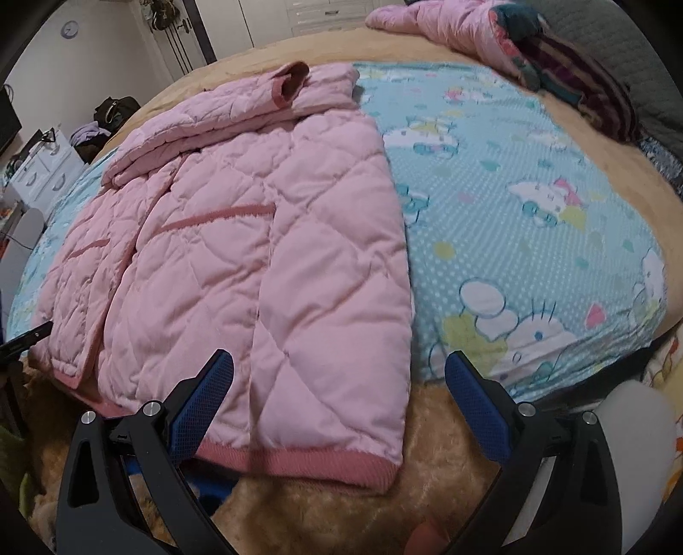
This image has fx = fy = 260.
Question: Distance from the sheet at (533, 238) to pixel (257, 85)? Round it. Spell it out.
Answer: forty-two centimetres

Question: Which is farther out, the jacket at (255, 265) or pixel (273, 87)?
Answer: pixel (273, 87)

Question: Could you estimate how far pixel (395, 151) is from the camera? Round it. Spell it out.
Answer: twenty-six centimetres

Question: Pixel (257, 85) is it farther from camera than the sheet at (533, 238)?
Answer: yep

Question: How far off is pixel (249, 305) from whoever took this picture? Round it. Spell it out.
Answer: fifteen centimetres

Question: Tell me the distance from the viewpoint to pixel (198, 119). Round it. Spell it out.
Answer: twenty-eight centimetres

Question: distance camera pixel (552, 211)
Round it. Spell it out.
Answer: nineteen centimetres

